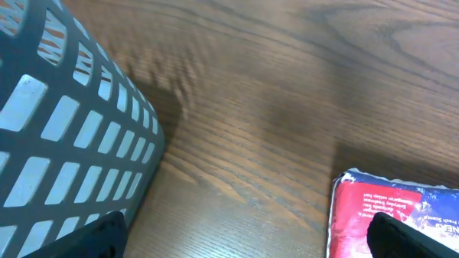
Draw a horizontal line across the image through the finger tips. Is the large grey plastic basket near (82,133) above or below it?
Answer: above
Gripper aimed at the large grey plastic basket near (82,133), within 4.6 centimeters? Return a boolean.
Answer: false
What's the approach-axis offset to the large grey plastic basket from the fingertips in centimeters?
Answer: 6.5
